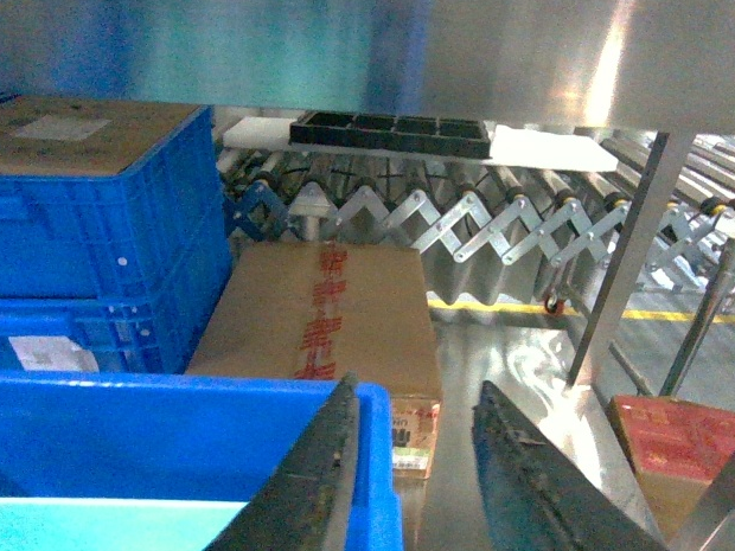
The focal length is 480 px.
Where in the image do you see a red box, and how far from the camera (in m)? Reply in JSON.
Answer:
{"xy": [684, 435], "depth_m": 0.912}

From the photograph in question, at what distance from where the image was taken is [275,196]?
40.75 inches

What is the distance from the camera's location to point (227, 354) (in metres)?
0.731

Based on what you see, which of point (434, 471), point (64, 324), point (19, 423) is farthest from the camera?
point (434, 471)

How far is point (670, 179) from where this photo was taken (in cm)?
73.9

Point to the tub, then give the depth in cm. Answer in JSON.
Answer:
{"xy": [104, 530], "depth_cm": 41.4}

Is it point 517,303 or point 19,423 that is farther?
point 517,303

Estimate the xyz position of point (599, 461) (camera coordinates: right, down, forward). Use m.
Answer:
(0.392, 0.316, 0.792)

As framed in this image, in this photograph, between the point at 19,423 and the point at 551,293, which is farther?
the point at 551,293

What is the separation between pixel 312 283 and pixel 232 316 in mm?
165

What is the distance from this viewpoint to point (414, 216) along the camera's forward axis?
1.060m

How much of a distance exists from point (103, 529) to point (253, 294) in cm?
49.6

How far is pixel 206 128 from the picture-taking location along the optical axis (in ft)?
2.720

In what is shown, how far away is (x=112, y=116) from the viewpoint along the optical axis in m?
0.746

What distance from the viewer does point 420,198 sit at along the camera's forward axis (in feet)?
3.356

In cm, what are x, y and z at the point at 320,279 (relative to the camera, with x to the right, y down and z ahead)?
(-9.0, 0.8, 92.0)

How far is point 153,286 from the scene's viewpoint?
0.611 metres

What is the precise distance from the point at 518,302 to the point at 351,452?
1.804m

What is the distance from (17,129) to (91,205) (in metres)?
0.250
